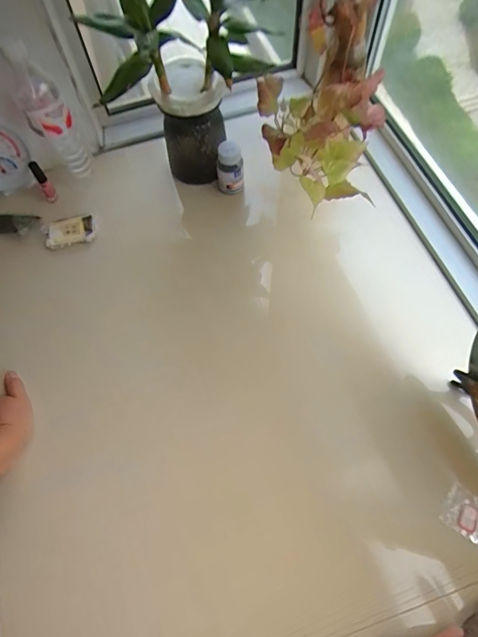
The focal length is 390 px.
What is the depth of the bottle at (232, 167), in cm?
65.1
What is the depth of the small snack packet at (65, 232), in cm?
65.0
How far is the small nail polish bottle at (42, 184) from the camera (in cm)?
66.8
